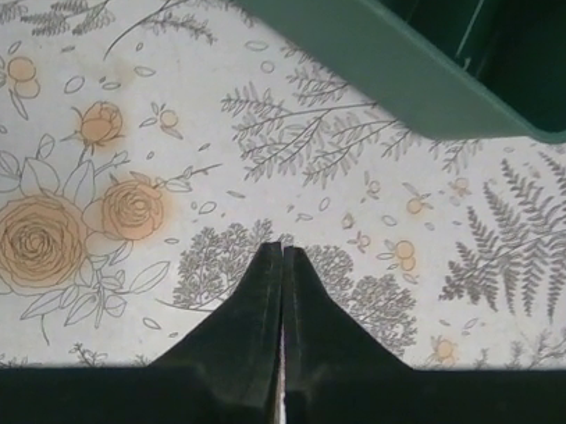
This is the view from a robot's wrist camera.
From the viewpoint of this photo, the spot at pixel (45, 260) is 25 centimeters away.
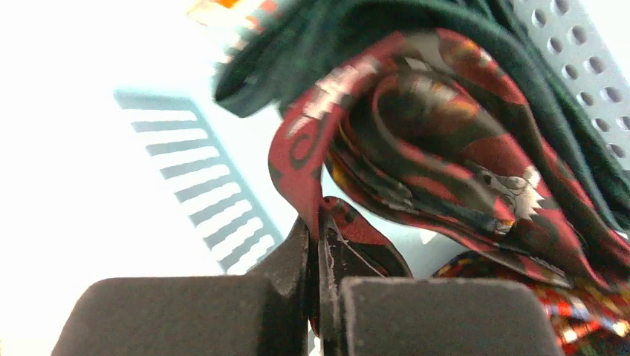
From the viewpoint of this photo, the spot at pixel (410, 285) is 3 centimeters away.
